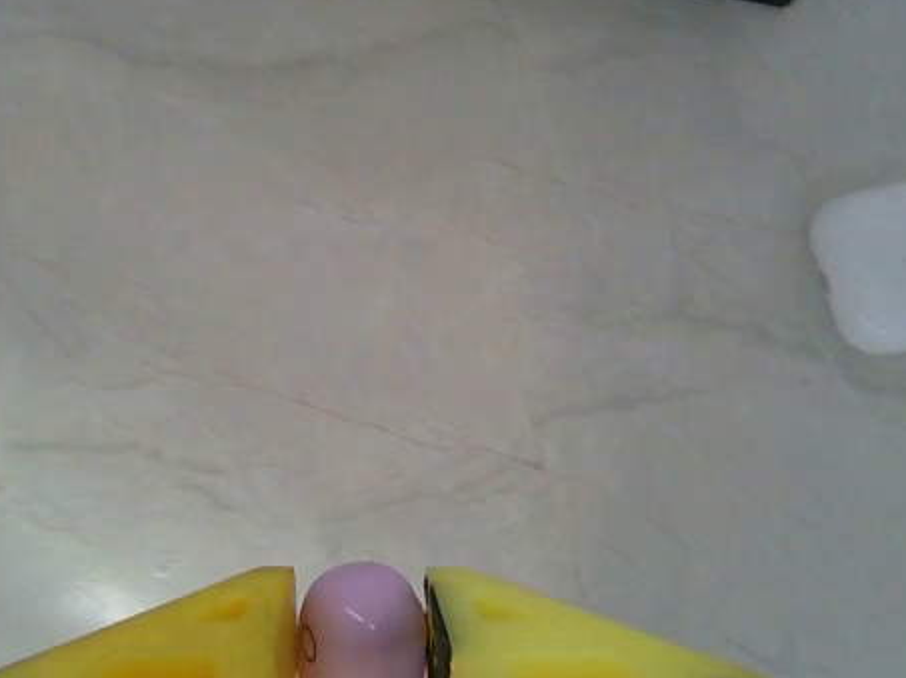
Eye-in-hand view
### Which sits nearest the claw tips: the pink bud or the white case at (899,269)?
A: the pink bud
B: the white case
A

